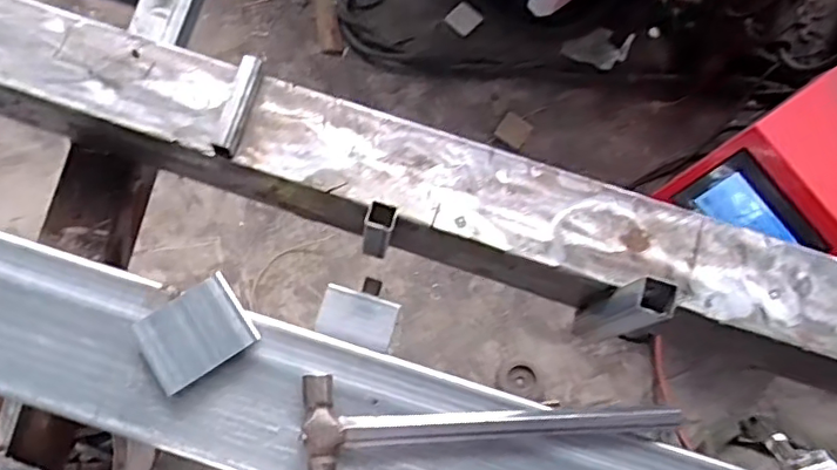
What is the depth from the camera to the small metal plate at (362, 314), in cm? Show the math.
Edges: (320, 305), (395, 330)
Physical size across the line of sight ≈ 7.8 cm
Apparent size = √((395 - 320)² + (330 - 305)²) = 79 px
Focal length ≈ 660 px
Depth = focal length · physical size / apparent size = 660 · 7.8 / 79 = 65.2 cm
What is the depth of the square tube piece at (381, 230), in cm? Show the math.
Edges: (385, 203), (370, 256)
Physical size across the line of sight ≈ 5.3 cm
Apparent size = √((385 - 370)² + (256 - 203)²) = 55 px
Depth = focal length · physical size / apparent size = 660 · 5.3 / 55 = 63.6 cm
